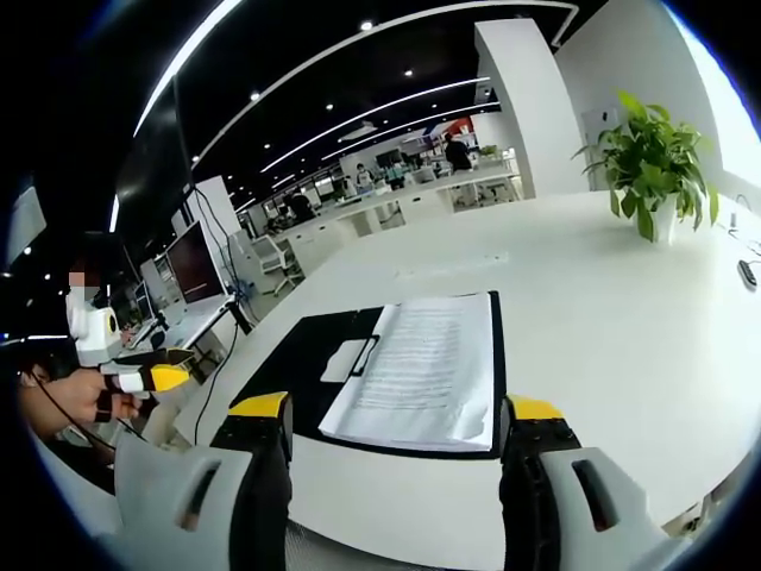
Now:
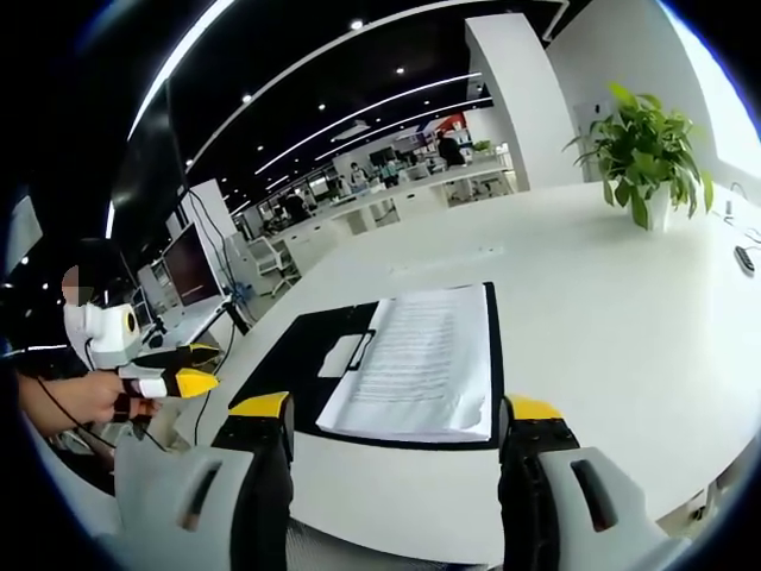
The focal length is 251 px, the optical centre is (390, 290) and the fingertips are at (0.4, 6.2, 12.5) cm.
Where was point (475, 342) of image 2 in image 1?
[479, 351]
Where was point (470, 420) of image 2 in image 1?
[473, 430]
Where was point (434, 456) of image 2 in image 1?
[436, 464]
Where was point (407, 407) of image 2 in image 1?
[410, 415]
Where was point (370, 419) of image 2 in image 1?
[373, 425]
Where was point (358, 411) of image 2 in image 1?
[361, 417]
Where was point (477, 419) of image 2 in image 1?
[479, 429]
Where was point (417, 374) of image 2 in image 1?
[421, 382]
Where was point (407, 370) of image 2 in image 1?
[411, 378]
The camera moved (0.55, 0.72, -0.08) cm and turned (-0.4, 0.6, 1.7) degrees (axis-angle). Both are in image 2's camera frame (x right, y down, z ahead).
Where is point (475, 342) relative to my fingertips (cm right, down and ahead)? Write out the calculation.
In image 1: (479, 351)
Lens distortion: small
Without the rotation = (479, 351) rotated by (0.4, -0.6, -1.7) degrees = (478, 346)
Disparity in y = 346 - 342 = 4 px, too small to triangulate
Estimated depth ~ 32.6 cm
Right of the camera ~ 11.6 cm
Down from the camera ~ 7.0 cm
Offset = (right, down, depth) - fingertips = (11.6, 7.0, 32.6) - (0.4, 6.2, 12.5) = (11.2, 0.8, 20.1) cm
Between the fingers? no
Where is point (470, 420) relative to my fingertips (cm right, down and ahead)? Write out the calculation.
In image 1: (473, 430)
Lens distortion: too large to triangulate
Estimated depth ~ 22.1 cm
Right of the camera ~ 8.1 cm
Down from the camera ~ 13.1 cm
Offset = (right, down, depth) - fingertips = (8.1, 13.1, 22.1) - (0.4, 6.2, 12.5) = (7.7, 6.9, 9.6) cm
Between the fingers? no
